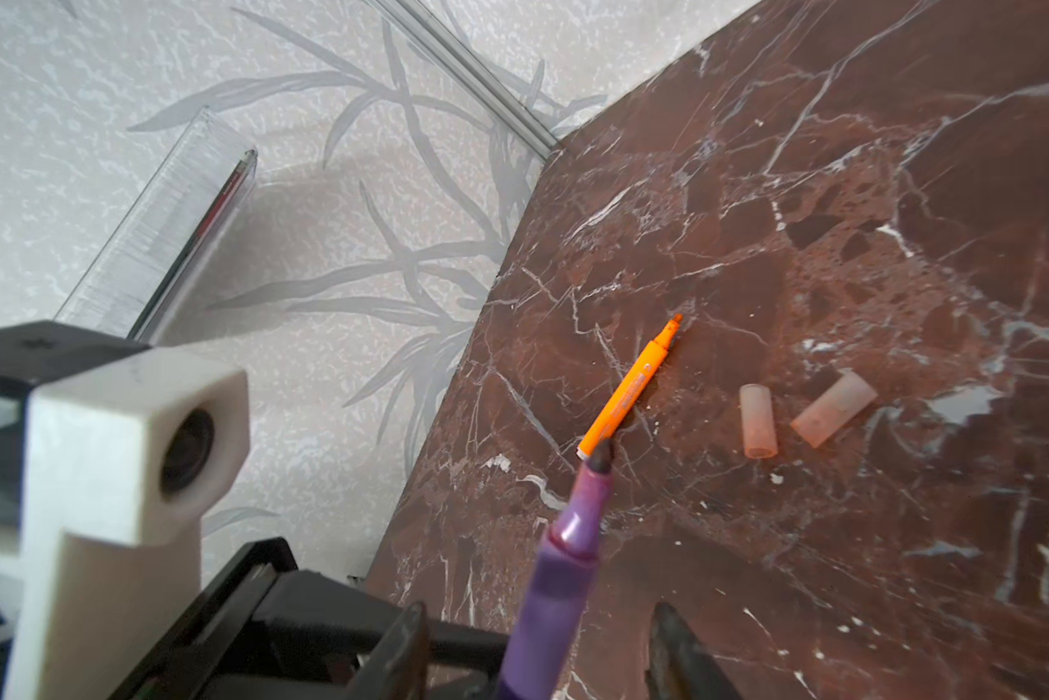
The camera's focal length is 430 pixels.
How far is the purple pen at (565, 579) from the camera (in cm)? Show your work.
Physical size ≈ 1.4 cm
Edge pixels: (533, 569), (589, 587)
Apparent size = √((589 - 533)² + (587 - 569)²) = 59 px
Distance from the camera = focal length · physical size / apparent size = 430 · 1.4 / 59 = 10.2 cm
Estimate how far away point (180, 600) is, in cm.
12.1
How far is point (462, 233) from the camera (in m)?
0.698
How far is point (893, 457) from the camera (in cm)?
18.7
